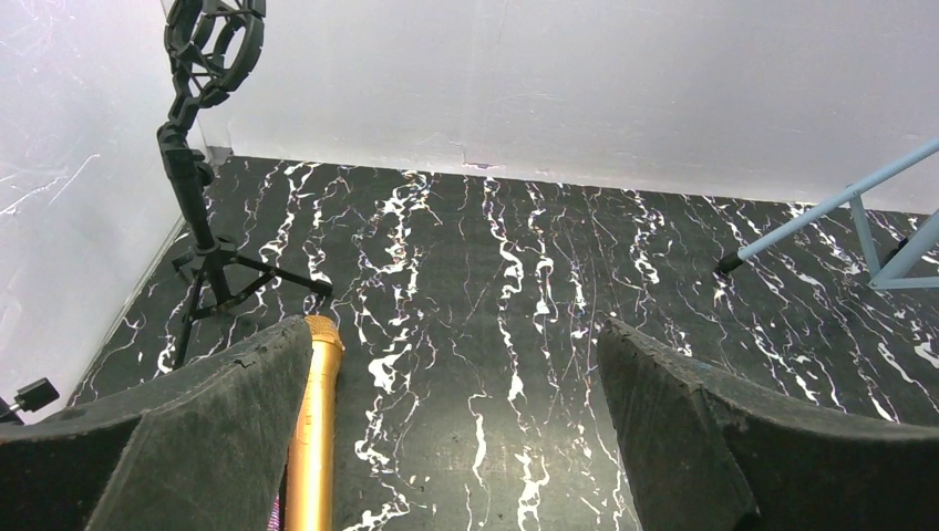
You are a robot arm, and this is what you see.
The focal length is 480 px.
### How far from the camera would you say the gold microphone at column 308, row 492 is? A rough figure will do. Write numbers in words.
thirty-four centimetres

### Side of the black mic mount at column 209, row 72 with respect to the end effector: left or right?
left

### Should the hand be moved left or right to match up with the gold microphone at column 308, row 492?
left

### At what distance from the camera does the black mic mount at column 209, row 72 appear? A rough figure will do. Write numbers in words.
thirty-three centimetres

